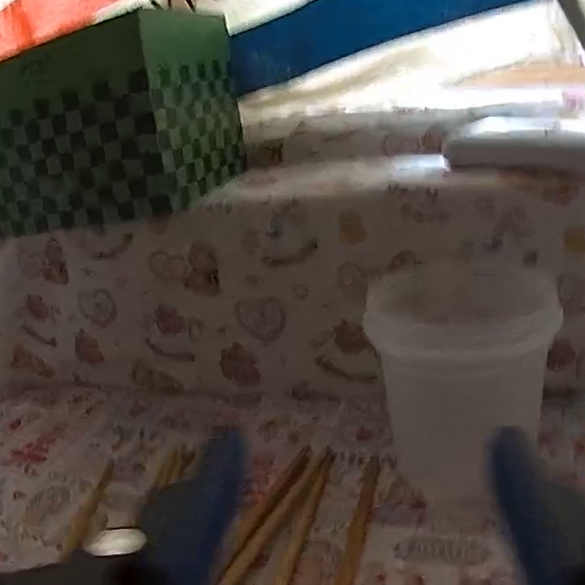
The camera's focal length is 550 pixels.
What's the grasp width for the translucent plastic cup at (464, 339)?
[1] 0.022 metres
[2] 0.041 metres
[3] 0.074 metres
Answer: [3] 0.074 metres
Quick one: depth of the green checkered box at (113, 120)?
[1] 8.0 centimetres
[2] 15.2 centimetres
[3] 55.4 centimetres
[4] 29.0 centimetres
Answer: [4] 29.0 centimetres
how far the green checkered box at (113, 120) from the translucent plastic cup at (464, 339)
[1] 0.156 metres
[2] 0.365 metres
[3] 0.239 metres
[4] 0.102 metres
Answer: [3] 0.239 metres
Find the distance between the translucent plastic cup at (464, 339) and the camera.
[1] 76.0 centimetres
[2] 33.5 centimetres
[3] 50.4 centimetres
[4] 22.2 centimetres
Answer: [4] 22.2 centimetres
